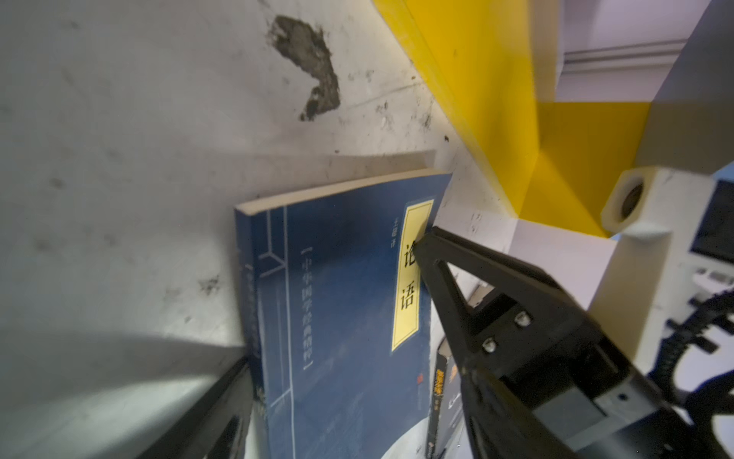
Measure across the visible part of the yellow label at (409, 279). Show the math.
Actual size ≈ 8.9 cm
Edges: (402, 342), (418, 203)
Apparent size = √((418 − 402)² + (342 − 203)²) = 140 px
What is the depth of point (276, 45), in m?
0.076
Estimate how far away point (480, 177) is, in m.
0.263
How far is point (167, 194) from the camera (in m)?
0.065
